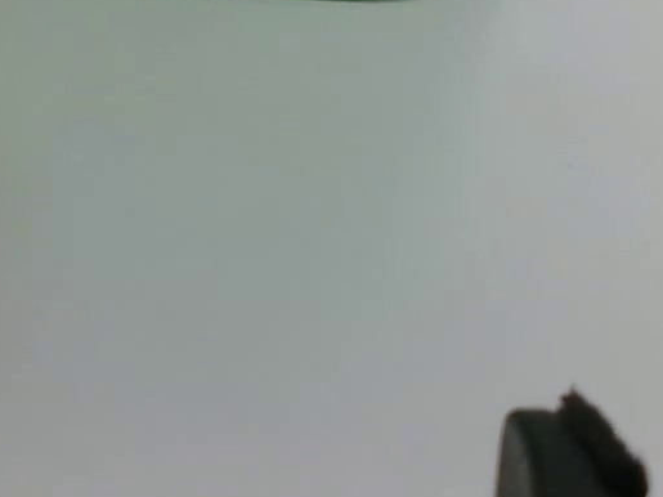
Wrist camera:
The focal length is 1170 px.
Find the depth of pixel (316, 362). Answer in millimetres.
roughly 395 millimetres
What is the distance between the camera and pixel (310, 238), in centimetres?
roughly 45.4 centimetres
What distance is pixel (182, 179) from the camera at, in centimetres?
roughly 47.8 centimetres
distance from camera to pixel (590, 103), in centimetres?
roughly 58.1 centimetres
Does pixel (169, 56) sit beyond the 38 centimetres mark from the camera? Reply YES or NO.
YES
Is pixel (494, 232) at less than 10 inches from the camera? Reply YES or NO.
NO
